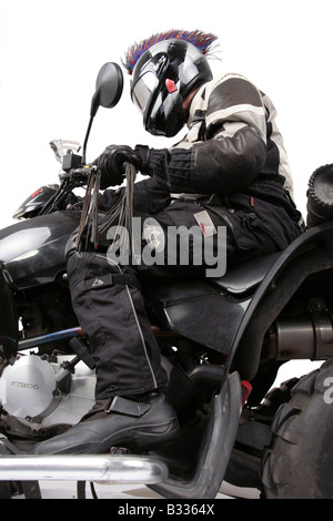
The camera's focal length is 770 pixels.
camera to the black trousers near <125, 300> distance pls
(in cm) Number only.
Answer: 171
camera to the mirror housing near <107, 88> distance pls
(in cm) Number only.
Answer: 179
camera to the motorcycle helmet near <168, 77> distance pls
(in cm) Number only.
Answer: 213
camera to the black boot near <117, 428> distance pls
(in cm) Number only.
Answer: 166
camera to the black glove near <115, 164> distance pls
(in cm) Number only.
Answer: 180
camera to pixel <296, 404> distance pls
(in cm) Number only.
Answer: 163
